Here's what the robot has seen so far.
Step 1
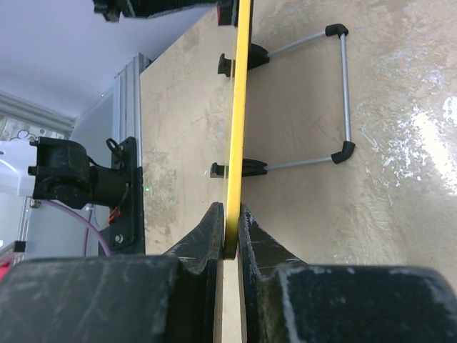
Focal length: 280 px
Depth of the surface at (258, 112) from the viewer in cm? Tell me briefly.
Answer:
The depth is 35.3 centimeters.
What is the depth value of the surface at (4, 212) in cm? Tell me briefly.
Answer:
I'd say 74.5 centimeters.
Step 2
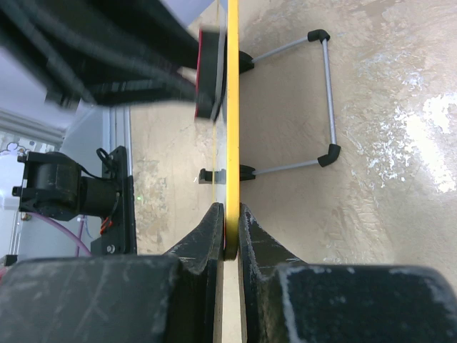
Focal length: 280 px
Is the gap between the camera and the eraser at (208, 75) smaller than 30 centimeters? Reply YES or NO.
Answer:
YES
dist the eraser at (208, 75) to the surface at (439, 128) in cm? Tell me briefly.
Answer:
19.3 centimeters
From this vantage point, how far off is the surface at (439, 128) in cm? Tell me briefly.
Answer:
It's 22.3 centimeters away.
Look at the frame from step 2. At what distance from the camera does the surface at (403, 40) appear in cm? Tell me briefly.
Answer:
Close to 25.6 centimeters.
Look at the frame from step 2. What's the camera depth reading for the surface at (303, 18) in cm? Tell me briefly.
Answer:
Looks like 33.3 centimeters.
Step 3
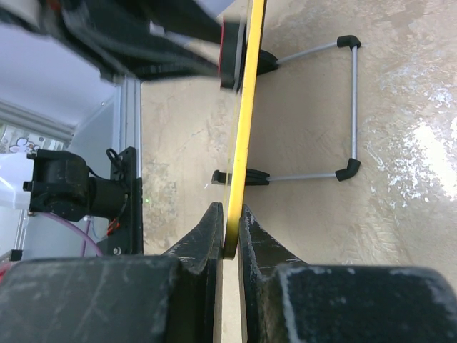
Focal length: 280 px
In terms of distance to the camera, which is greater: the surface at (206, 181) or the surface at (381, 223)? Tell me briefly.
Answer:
The surface at (206, 181), I'd say.
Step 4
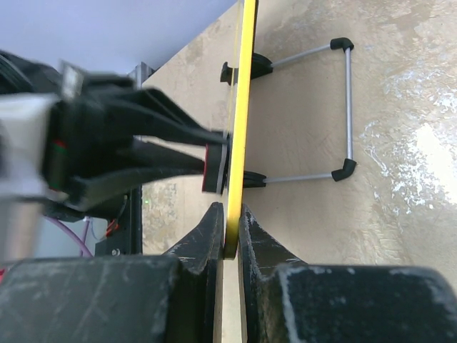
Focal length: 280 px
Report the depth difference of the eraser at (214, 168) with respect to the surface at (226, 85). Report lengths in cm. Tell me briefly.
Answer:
Just about -19.7 centimeters.
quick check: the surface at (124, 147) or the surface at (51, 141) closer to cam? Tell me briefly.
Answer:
Closer: the surface at (51, 141)
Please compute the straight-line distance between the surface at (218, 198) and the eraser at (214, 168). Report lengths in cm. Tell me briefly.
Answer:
I'd say 15.4 centimeters.
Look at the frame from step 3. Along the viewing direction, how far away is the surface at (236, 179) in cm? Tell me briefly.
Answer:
Approximately 12.4 centimeters.
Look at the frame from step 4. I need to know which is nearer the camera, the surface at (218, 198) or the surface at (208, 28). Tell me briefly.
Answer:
Pretty sure it's the surface at (218, 198).
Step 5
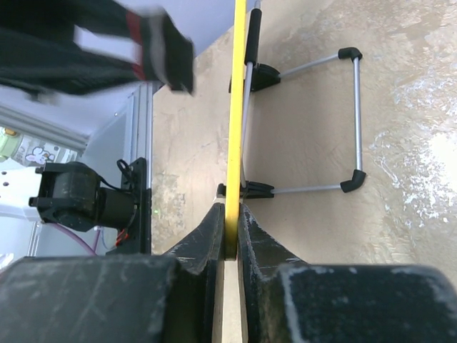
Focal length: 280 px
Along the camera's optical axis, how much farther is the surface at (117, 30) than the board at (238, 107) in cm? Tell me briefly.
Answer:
Just about 4.1 centimeters.
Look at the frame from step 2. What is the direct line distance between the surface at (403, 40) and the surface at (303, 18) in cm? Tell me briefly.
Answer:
About 12.4 centimeters apart.
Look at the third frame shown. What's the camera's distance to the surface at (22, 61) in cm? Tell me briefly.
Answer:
That's 54.0 centimeters.
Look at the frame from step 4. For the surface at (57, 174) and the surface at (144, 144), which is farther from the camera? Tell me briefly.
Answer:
The surface at (144, 144) sits farther back.
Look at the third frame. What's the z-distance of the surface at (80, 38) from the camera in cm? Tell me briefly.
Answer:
About 16.8 centimeters.
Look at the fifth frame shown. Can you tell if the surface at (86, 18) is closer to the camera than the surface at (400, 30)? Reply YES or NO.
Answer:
YES
